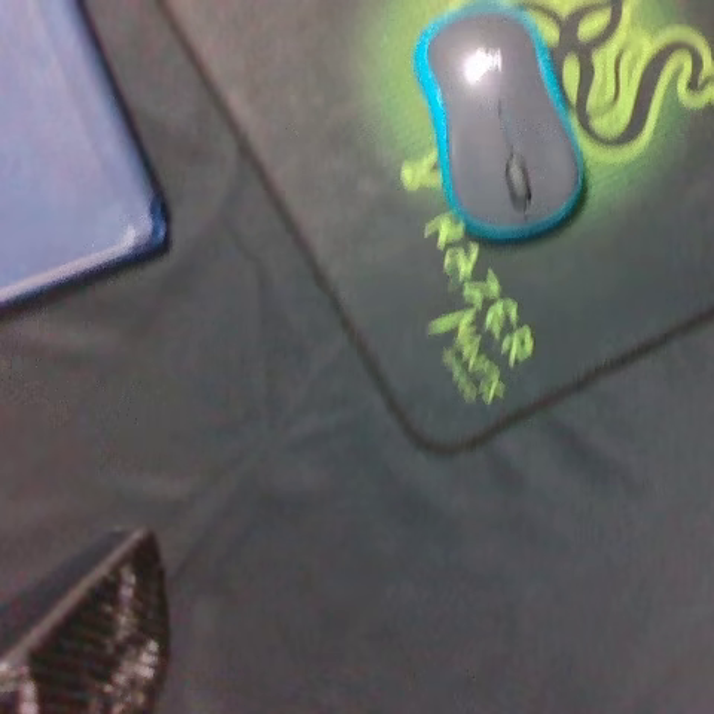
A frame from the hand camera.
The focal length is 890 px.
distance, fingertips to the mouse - 26.7 cm
